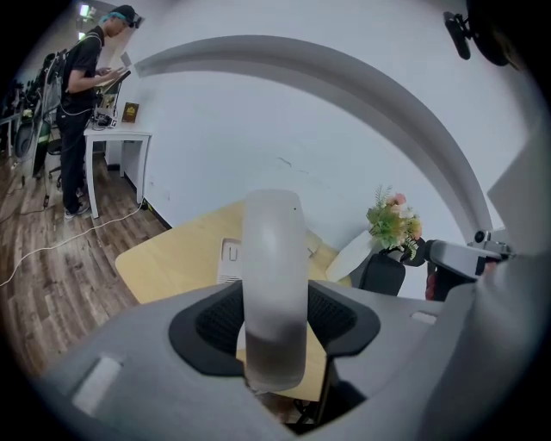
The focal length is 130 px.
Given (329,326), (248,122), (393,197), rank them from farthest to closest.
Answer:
(248,122) → (393,197) → (329,326)

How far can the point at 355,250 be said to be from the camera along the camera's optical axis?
0.365m

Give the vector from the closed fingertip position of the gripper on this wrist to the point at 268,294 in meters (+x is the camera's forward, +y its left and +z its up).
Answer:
(-0.030, 0.013, 0.003)

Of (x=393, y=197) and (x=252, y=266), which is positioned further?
(x=393, y=197)

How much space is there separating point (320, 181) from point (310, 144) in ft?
0.591

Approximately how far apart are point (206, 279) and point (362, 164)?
0.711 m

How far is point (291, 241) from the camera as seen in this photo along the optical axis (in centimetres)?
9.2

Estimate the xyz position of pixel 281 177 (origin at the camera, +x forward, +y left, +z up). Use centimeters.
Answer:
(62.6, -2.9, 20.8)

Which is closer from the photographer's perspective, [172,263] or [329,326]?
[329,326]

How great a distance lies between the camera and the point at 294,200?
0.106 meters

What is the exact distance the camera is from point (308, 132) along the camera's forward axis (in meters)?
0.527

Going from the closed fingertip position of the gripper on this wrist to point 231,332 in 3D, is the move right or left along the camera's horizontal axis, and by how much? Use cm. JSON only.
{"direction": "left", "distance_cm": 3.7}

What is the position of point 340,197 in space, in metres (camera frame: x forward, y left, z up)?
(0.575, -0.310, 0.100)

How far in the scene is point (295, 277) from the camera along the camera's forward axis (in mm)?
83

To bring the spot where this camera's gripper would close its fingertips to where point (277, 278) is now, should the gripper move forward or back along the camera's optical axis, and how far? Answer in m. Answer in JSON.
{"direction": "back", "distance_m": 0.029}

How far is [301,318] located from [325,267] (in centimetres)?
45.9

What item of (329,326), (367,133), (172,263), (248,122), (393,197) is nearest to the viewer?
(329,326)

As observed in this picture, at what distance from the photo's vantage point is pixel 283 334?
0.247 ft

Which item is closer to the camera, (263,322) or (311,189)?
(263,322)

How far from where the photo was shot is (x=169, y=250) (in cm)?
24.9

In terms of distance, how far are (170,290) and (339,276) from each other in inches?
18.89

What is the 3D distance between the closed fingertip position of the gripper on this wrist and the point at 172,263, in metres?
0.267

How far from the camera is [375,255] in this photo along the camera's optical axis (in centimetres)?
40.6

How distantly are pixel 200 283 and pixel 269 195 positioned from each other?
0.252 metres

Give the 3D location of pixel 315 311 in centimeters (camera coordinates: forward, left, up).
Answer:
(7.4, -2.7, -6.2)

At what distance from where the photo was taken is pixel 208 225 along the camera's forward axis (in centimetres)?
38.2

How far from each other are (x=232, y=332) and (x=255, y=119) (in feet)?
2.553
